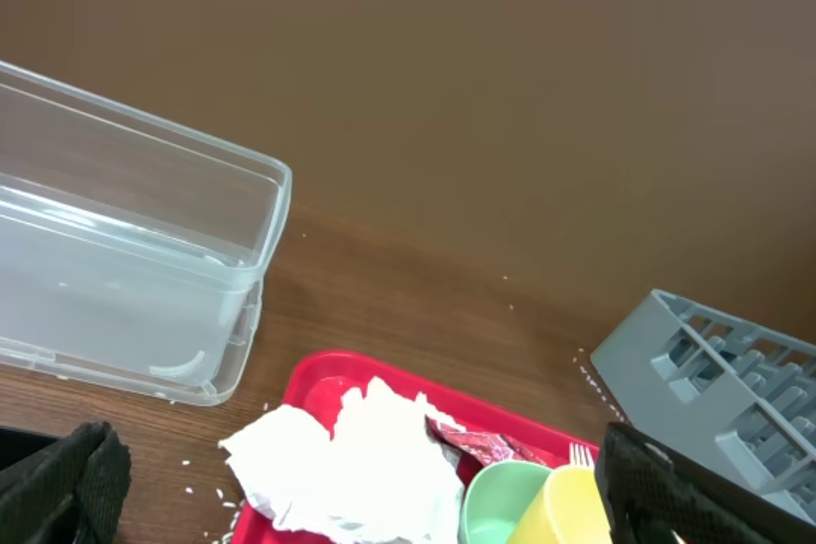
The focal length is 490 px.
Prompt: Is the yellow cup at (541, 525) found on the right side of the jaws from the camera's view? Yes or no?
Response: Yes.

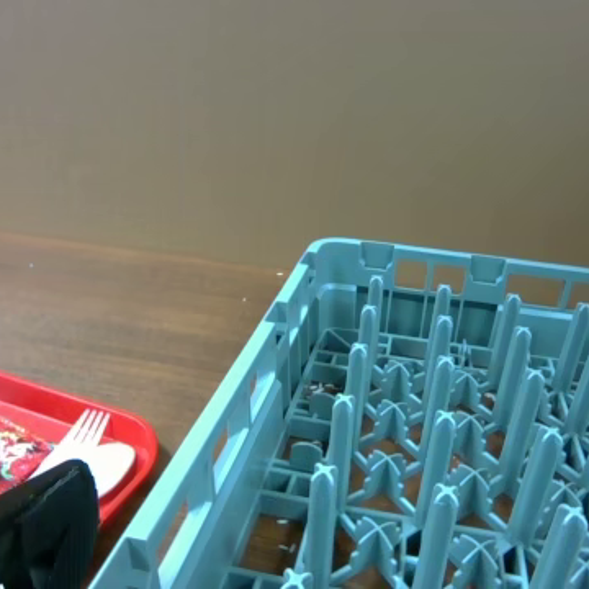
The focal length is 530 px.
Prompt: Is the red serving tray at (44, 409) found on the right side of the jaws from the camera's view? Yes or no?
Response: No.

